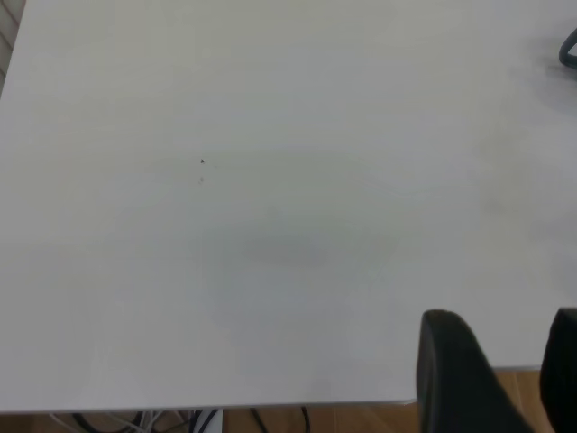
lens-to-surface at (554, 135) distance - 56 cm
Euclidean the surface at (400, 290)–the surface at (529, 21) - 36 cm
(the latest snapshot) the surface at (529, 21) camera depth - 63 cm
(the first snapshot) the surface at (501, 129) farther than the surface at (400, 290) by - 7 cm
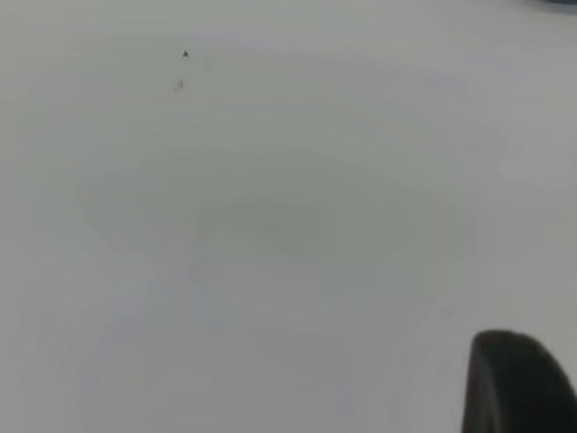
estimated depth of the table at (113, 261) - 50 cm
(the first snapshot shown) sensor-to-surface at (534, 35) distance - 62 cm
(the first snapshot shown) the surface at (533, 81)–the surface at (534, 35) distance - 7 cm
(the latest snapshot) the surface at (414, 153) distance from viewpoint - 54 cm
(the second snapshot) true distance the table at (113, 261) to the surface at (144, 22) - 15 cm
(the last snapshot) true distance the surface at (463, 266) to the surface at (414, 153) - 7 cm
